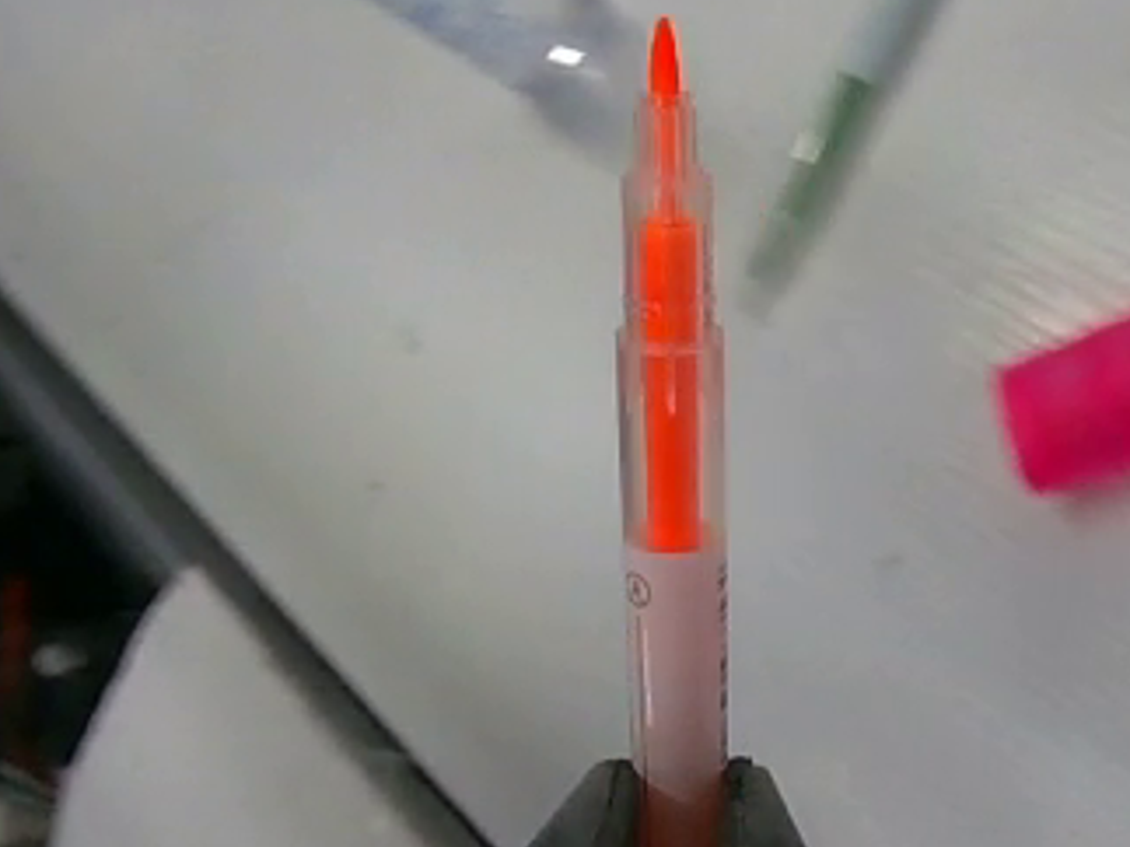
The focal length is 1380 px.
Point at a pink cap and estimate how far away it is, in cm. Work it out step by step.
Pixel: (1096, 404)
Edge pixels: (1077, 340), (1121, 472)
Size in the image = sqrt((1121 - 1077)^2 + (472 - 340)^2) = 139 px
Actual size ≈ 2.4 cm
Depth = focal length * actual size / size in the image = 1380 * 2.4 / 139 = 23.8 cm
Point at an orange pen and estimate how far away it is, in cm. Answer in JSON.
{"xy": [669, 348], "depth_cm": 12.3}
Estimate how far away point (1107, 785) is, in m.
0.240
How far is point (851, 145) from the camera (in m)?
0.290
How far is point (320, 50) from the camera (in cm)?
41.1
